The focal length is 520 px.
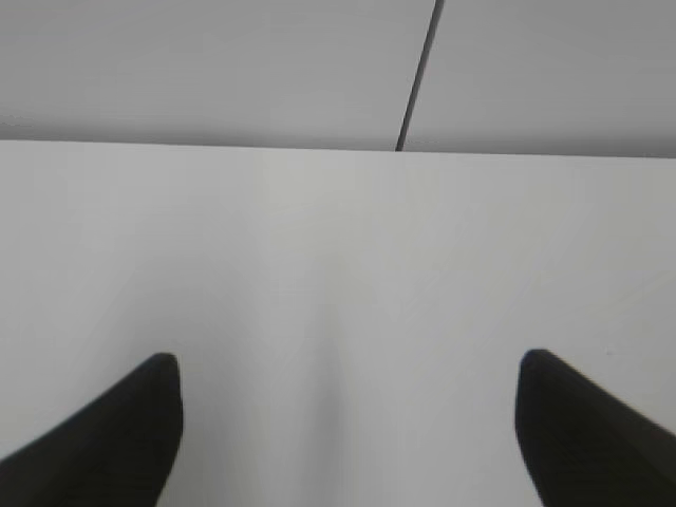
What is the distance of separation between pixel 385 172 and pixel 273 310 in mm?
141

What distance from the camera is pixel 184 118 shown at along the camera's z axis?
1.281ft

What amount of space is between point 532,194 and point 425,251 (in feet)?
0.341

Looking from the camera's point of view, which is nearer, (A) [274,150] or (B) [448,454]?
(B) [448,454]

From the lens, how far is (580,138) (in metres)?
0.430

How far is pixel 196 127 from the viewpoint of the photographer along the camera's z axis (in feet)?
1.310

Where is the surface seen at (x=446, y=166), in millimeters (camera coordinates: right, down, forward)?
(83, -57, 407)

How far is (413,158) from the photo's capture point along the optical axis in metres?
0.410

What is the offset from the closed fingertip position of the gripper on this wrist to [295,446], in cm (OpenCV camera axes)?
(-2.8, 8.2, 16.7)

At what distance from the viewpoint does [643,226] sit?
388mm

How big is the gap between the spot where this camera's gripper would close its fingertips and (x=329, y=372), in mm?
199

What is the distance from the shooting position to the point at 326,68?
13.99 inches

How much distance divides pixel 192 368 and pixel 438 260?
174mm

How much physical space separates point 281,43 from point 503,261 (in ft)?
0.687

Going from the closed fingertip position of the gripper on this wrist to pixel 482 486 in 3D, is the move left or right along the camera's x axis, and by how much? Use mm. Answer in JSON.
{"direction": "right", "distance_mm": 74}

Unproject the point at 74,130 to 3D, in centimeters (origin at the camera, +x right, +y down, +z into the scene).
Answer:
(-20.4, -8.3, 39.9)

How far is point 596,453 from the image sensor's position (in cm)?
8.7

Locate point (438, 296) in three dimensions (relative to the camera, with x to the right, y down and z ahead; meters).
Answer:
(0.064, 0.038, 0.342)

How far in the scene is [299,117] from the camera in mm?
394

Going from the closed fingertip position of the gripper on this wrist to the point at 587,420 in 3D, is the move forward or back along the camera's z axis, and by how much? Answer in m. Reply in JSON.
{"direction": "back", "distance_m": 0.031}

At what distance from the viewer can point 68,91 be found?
36.5cm

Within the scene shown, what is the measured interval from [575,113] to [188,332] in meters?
0.326

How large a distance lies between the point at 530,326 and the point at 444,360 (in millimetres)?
65
